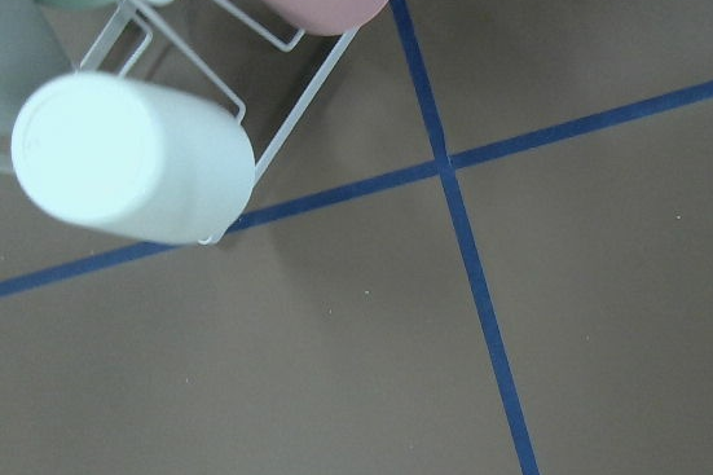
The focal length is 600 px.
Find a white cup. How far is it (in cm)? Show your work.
Location: (127, 158)
Opposite edges: (13, 131), (252, 186)
Span in the image = √((252 − 13)² + (186 − 131)²) = 245 px
True span ≈ 9.5 cm
Distance = focal length × true span ÷ span in the image = 600 × 9.5 ÷ 245 = 23.3 cm
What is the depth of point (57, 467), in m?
0.379
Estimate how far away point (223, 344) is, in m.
0.373
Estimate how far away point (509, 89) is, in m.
0.361
